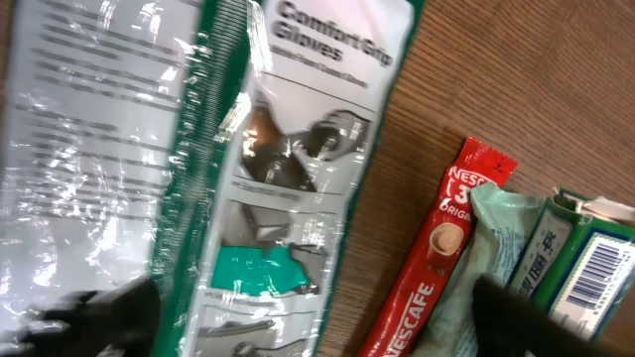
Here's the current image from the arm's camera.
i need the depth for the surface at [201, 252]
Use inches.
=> Close to 5.0 inches.
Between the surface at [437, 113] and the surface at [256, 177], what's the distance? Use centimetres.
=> Approximately 9.2 centimetres.
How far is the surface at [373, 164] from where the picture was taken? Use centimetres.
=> The depth is 15.4 centimetres.
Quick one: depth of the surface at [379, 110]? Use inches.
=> Estimated at 5.4 inches.
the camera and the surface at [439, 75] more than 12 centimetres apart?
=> Yep.
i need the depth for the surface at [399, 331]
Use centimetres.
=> Approximately 16.9 centimetres.
